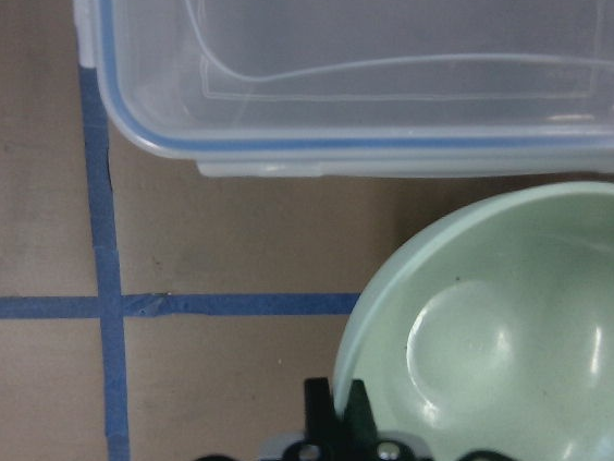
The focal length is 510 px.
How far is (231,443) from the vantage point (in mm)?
235

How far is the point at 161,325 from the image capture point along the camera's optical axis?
222mm

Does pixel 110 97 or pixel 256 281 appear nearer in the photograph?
pixel 110 97

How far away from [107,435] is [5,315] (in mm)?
71

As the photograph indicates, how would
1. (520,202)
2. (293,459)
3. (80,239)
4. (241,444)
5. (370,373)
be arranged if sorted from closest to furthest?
(293,459) < (520,202) < (370,373) < (80,239) < (241,444)

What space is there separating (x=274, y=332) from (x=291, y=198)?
6.1 centimetres

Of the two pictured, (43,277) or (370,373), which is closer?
(370,373)

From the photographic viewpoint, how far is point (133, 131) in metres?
0.130

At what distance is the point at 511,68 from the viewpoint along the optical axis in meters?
0.209

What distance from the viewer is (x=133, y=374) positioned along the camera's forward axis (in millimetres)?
225

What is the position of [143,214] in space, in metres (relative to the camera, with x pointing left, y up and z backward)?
(0.069, 0.007, -0.211)

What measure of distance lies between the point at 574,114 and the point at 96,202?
20.4cm

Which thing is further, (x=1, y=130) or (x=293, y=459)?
(x=1, y=130)

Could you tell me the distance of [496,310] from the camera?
18.9 centimetres

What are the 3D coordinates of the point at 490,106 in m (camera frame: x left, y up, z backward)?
(-0.076, 0.052, -0.213)

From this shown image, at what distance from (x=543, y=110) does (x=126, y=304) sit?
0.196 meters

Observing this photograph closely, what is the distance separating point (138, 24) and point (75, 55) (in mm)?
28

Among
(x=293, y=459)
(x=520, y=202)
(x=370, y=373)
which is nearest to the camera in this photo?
(x=293, y=459)

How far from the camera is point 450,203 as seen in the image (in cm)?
21.9

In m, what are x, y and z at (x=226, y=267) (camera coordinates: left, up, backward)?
(0.035, -0.016, -0.218)

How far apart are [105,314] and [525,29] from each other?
0.213m

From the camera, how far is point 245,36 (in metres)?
0.200

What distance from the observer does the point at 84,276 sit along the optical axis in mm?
215
